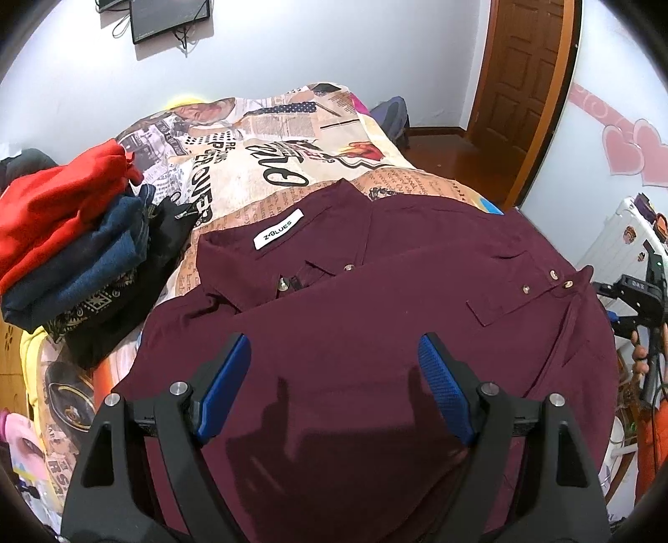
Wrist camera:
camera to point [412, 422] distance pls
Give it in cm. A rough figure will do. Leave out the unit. 14
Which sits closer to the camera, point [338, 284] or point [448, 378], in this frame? point [448, 378]
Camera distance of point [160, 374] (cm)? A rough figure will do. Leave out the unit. 18
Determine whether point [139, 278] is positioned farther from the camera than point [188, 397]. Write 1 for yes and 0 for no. 1
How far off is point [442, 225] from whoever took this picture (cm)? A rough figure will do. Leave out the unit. 25
